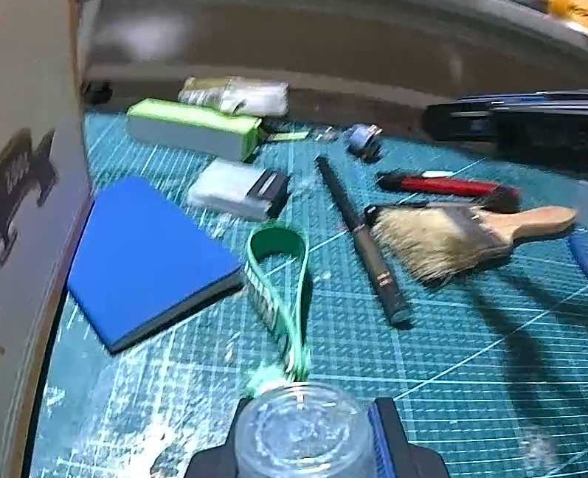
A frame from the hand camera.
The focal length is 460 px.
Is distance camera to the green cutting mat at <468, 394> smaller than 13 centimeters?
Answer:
no
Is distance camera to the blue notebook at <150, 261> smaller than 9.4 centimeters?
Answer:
no
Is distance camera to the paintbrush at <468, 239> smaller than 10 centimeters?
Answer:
no
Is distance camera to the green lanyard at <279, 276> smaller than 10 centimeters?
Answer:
no
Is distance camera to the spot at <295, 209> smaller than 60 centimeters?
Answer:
yes
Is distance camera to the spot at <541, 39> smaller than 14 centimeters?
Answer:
no
